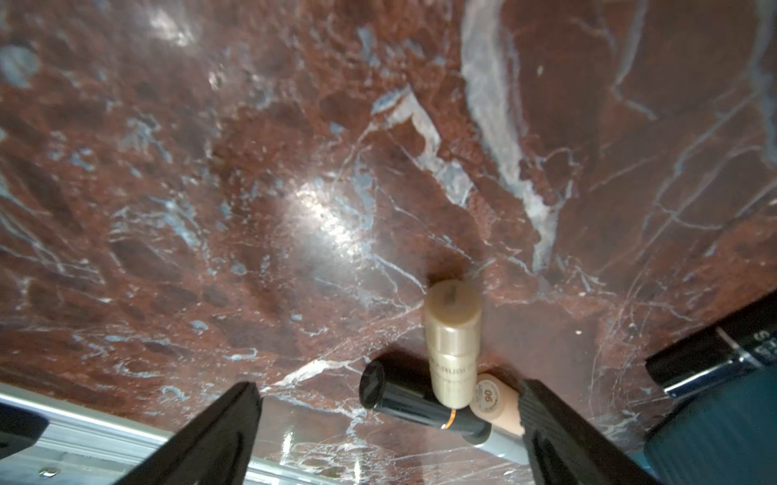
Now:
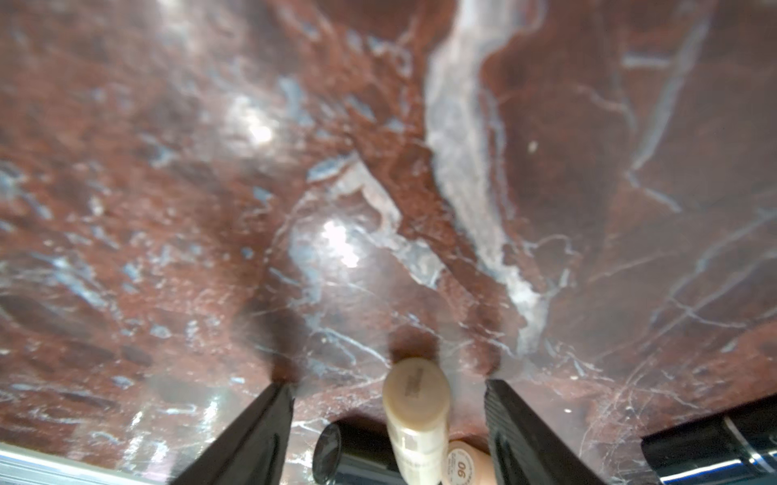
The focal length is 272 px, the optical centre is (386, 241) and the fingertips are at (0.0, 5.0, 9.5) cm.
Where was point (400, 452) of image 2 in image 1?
[437, 359]
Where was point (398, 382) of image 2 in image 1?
[436, 297]
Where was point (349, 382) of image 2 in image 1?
[391, 313]
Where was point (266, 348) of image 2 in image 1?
[324, 280]
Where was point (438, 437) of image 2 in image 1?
[471, 339]
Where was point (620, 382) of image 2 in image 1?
[621, 296]
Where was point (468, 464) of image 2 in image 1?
[494, 390]
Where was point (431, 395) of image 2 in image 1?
[465, 302]
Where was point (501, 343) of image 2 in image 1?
[519, 260]
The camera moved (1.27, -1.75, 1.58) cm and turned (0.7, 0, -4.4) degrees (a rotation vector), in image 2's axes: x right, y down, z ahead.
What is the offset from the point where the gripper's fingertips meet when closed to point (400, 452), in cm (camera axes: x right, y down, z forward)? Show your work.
In image 1: (437, 359)
Lens distortion: small
With the camera's turn undone = (437, 359) rotated by (-0.7, 0, 4.4) degrees = (428, 367)
Parallax in y = 367 − 452 = -85 px
Pixels from centre = 367 − 241 = 126 px
Depth = (focal length × move down − pixels from centre × move ahead) / parallax = (272 × (-1.75) − 126 × 1.58) / (-85) = (-476 − 199.08) / (-85) = -675.08 / (-85) = 7.9 cm
Right of the camera ≈ 0.4 cm
Down from the camera ≈ 5.8 cm
Offset = (right, down, depth) − fingertips = (0.4, 5.8, 7.9) − (0.0, 5.0, 9.5) = (0.4, 0.8, -1.6) cm
Between the fingers? yes
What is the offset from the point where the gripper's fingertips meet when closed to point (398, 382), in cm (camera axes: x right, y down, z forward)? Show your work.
In image 1: (436, 297)
Lens distortion: small
With the camera's turn undone = (436, 297) rotated by (-0.7, 0, 4.4) degrees = (432, 304)
Parallax in y = 304 − 382 = -78 px
Pixels from centre = 304 − 241 = 63 px
Depth = (focal length × move down − pixels from centre × move ahead) / parallax = (272 × (-1.75) − 63 × 1.58) / (-78) = (-476 − 99.54) / (-78) = -575.54 / (-78) = 7.4 cm
Right of the camera ≈ 0.3 cm
Down from the camera ≈ 3.6 cm
Offset = (right, down, depth) − fingertips = (0.3, 3.6, 7.4) − (0.0, 5.0, 9.5) = (0.3, -1.4, -2.1) cm
Between the fingers? no
